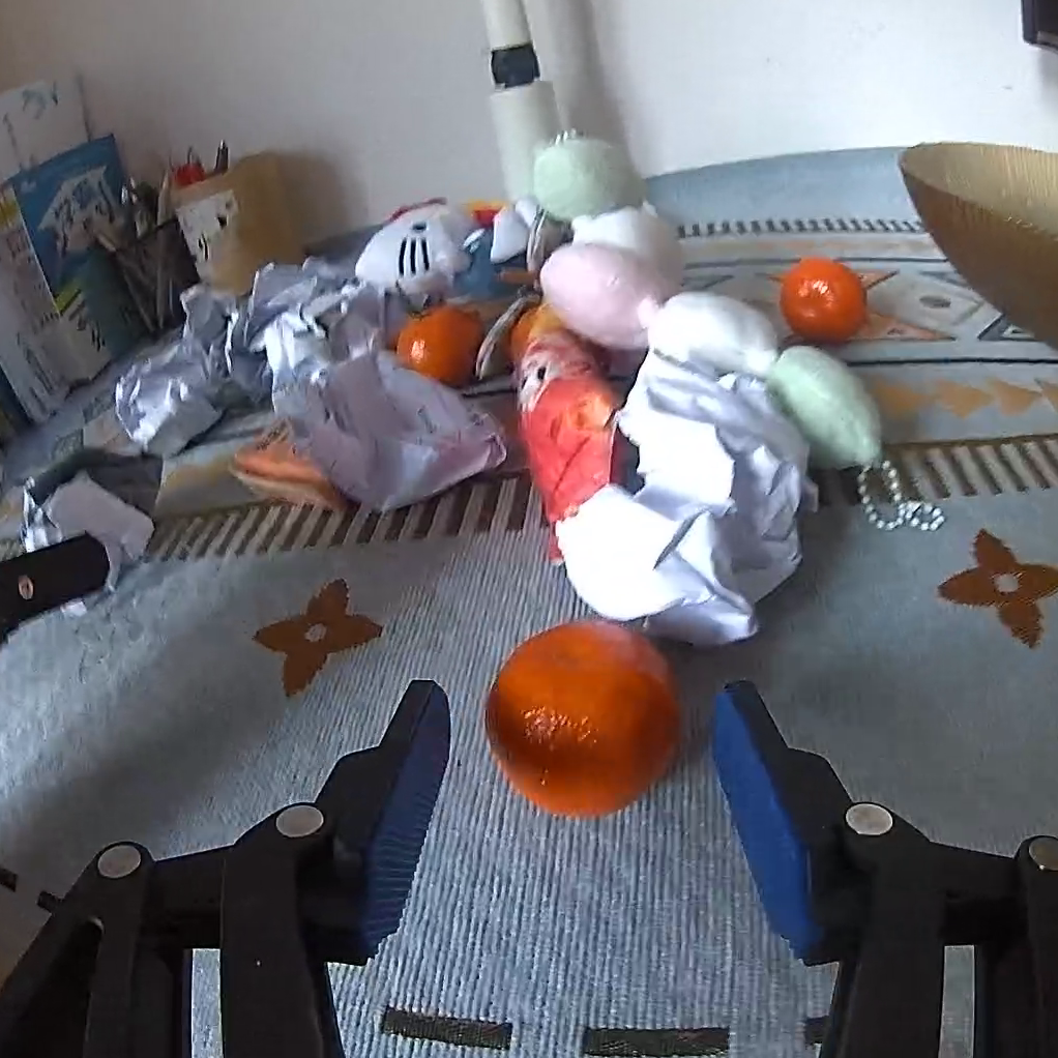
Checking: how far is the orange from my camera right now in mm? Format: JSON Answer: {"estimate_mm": 110}
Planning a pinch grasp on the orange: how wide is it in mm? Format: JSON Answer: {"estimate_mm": 38}
